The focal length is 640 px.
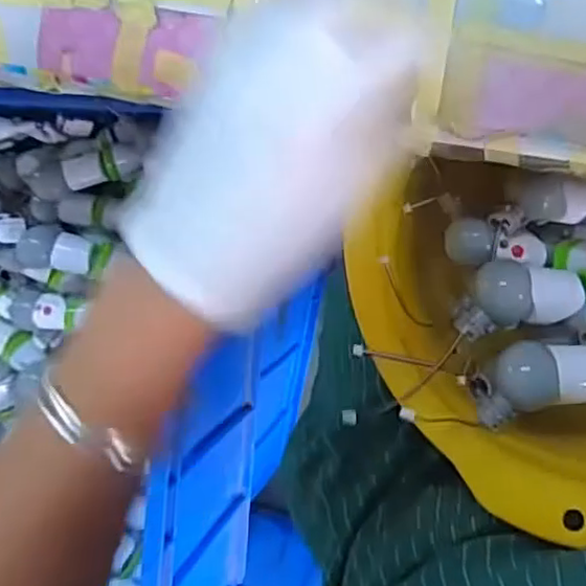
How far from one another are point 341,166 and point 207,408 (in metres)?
0.488

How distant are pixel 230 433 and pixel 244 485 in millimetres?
79

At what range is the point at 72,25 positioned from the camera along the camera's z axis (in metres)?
0.363

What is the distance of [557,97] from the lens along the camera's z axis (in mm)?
291

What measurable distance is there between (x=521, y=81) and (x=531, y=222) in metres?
0.106

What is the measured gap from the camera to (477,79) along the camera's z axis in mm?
300

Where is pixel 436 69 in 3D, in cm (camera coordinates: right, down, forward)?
(7.4, -11.4, 30.3)

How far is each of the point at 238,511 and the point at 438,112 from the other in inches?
24.21

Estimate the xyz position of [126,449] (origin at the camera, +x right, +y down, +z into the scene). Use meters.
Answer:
(-0.064, 0.057, 0.293)

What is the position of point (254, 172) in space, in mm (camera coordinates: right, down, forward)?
(-12, -44, 225)

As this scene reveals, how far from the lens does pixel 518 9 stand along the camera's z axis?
0.290 m

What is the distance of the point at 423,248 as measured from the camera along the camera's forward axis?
0.444 m

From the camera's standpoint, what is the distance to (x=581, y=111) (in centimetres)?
28.9

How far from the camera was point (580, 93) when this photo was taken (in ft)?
0.940

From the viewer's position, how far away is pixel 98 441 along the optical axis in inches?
11.06

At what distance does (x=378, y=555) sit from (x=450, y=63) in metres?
0.292

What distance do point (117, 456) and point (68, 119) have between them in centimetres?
38.9

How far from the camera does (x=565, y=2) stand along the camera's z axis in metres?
0.283
